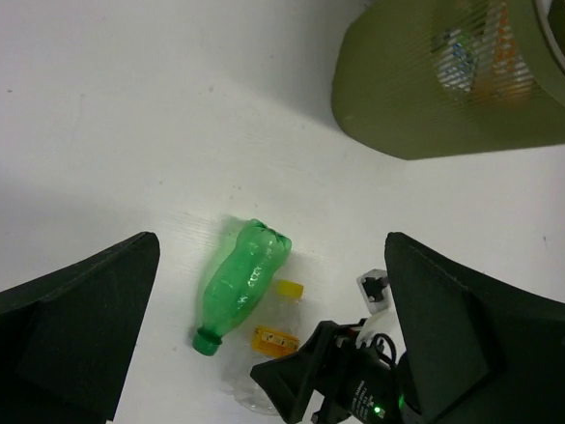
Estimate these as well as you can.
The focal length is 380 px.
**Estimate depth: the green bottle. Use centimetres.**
around 41.3 cm

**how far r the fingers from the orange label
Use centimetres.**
around 31.9 cm

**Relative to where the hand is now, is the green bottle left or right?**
left

